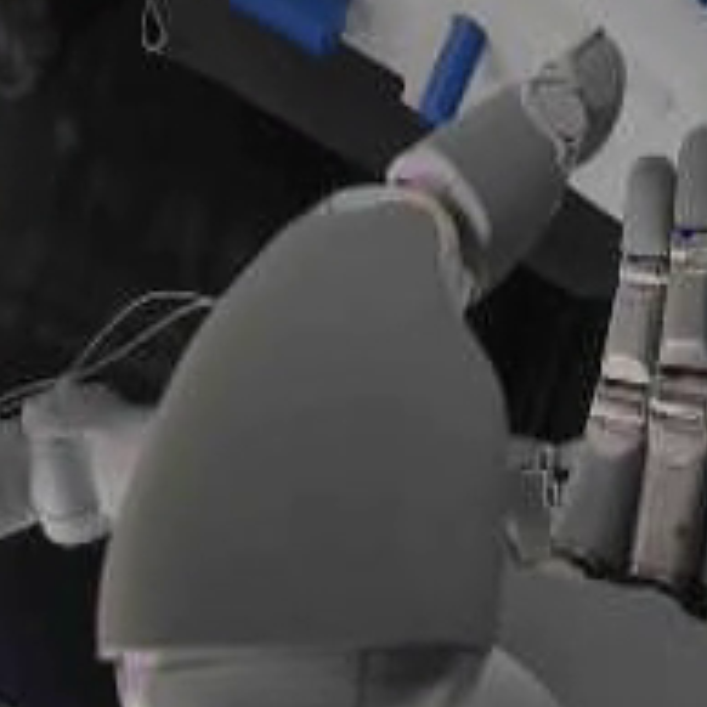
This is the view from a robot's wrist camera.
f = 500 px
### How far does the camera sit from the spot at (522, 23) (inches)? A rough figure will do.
6 in

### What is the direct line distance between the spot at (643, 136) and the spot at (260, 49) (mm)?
331 mm

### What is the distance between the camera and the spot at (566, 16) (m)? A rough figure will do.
0.15 m

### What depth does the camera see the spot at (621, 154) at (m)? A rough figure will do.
0.22 m

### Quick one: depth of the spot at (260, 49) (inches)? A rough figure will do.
16 in

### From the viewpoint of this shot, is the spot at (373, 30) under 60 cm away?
Yes

